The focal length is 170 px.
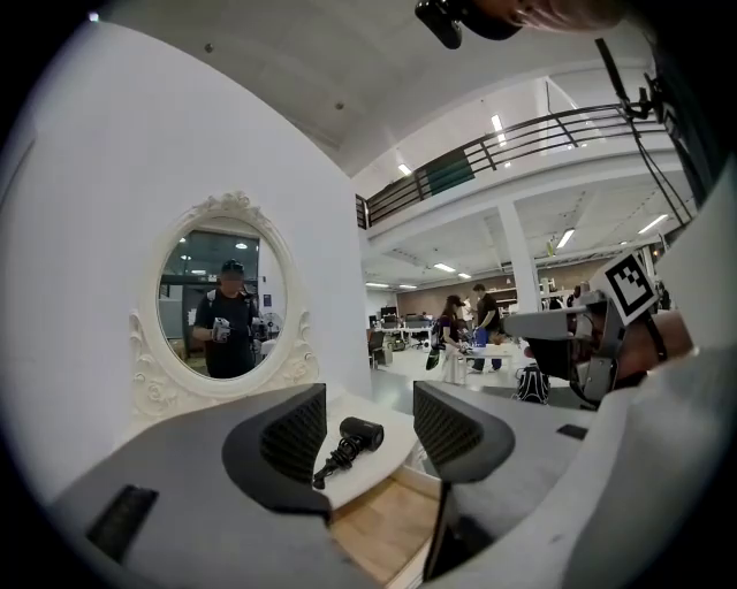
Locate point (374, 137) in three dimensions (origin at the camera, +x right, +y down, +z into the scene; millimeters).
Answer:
(136, -3873, 3343)

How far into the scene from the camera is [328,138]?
12.013 ft

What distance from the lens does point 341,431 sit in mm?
429

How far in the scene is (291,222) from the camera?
2.255ft

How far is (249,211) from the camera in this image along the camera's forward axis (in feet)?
1.739

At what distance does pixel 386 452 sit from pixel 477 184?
2.870 metres

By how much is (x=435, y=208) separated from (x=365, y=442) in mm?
2899

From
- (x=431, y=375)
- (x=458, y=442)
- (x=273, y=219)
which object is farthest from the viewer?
(x=431, y=375)

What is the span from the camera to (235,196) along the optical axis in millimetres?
483

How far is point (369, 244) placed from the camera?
3.479m

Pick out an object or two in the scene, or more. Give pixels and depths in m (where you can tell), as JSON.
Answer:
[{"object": "hair dryer", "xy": [348, 443], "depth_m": 0.367}, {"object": "drawer", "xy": [380, 535]}]

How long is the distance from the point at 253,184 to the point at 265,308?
512 millimetres

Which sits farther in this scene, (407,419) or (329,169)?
(329,169)

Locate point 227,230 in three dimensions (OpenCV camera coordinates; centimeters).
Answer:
(-52.1, -24.2, 51.1)

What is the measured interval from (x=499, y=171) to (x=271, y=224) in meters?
2.724

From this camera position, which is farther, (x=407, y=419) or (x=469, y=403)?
(x=407, y=419)

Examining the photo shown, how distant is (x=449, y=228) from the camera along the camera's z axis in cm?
272.0

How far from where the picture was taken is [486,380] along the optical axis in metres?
2.265
